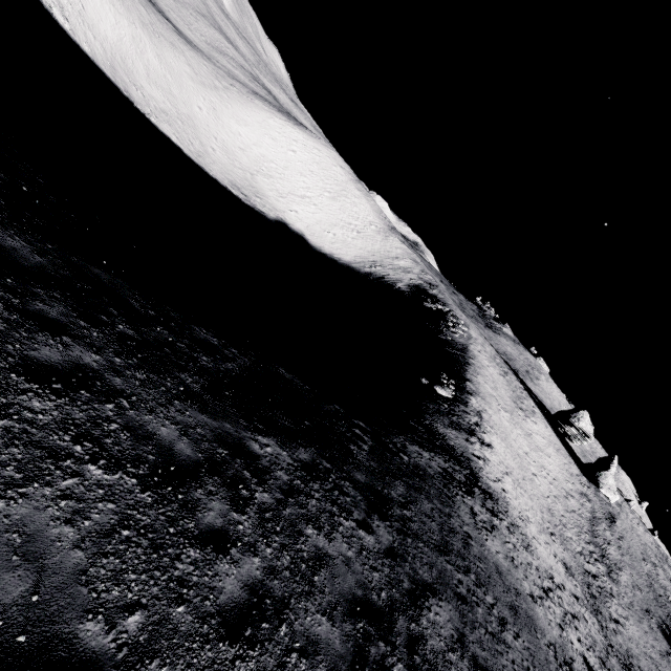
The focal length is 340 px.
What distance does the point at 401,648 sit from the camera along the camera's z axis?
22.1 ft

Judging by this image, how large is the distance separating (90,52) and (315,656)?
66.5 m

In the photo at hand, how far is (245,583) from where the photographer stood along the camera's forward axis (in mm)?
4863

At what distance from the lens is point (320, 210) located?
248 ft

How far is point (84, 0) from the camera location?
4478 centimetres

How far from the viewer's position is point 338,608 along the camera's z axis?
20.0 ft

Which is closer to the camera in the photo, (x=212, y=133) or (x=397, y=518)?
(x=397, y=518)

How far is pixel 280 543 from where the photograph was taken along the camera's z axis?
599 cm

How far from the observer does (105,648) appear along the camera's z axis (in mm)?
3150

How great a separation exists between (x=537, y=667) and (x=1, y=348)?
58.7 ft

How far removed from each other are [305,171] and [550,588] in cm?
8035

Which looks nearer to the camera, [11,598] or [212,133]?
[11,598]

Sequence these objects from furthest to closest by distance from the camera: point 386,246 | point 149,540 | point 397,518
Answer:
point 386,246, point 397,518, point 149,540

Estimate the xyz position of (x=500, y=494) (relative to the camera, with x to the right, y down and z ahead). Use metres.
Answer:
(12.80, 12.31, 26.00)

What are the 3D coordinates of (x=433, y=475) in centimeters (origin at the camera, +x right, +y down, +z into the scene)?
(504, 720, 1727)

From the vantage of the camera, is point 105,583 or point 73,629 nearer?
point 73,629

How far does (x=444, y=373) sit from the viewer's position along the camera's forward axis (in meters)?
39.5

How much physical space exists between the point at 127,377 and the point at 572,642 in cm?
2496

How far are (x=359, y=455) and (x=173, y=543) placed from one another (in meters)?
8.34

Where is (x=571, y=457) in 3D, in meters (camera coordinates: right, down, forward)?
(43.67, 22.56, 61.97)

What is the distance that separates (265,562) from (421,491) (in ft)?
34.9

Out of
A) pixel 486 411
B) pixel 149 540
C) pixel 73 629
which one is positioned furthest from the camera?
pixel 486 411

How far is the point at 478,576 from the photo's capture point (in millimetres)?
12961
